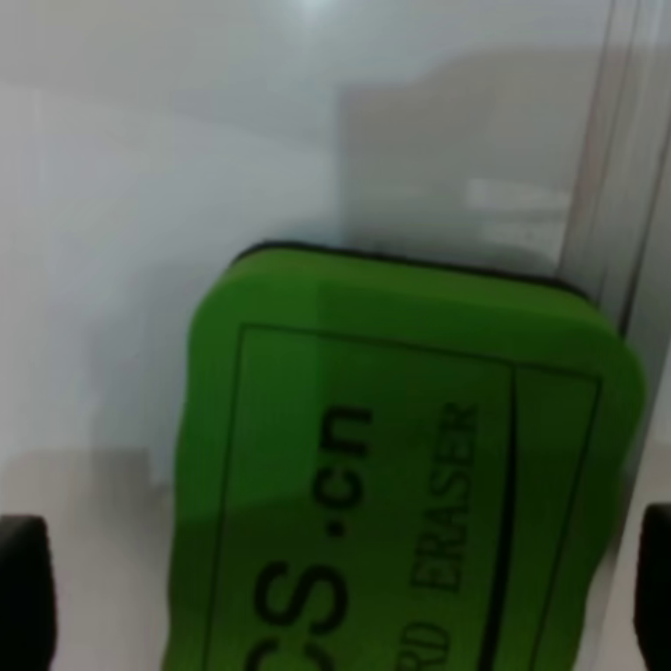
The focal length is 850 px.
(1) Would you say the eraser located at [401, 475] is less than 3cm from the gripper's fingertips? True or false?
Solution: true
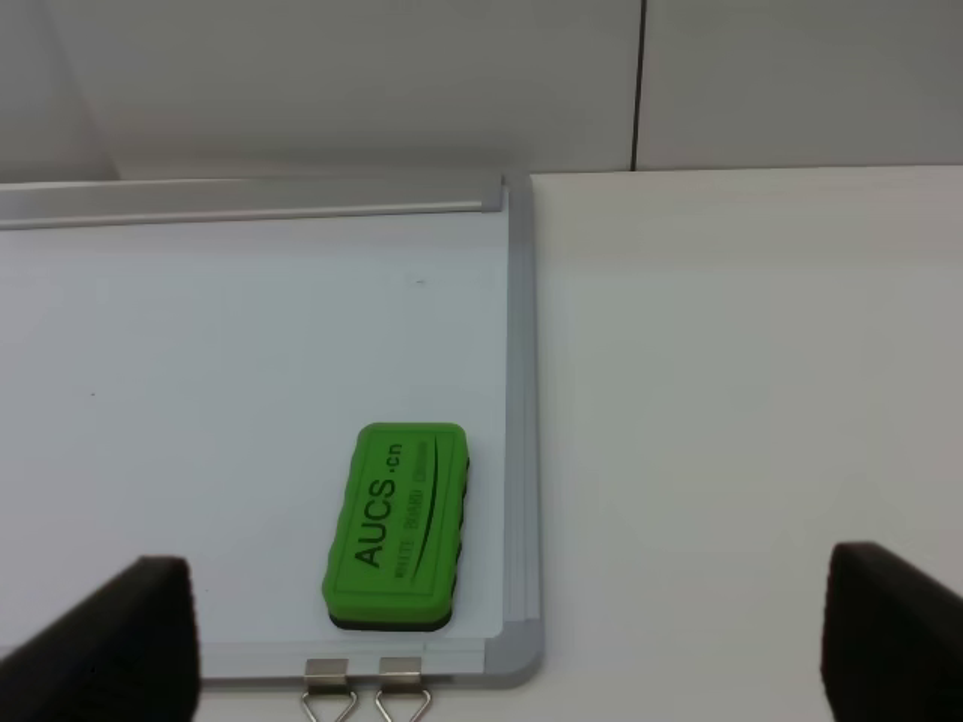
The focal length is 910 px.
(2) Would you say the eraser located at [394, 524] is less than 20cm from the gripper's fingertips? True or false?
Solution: false
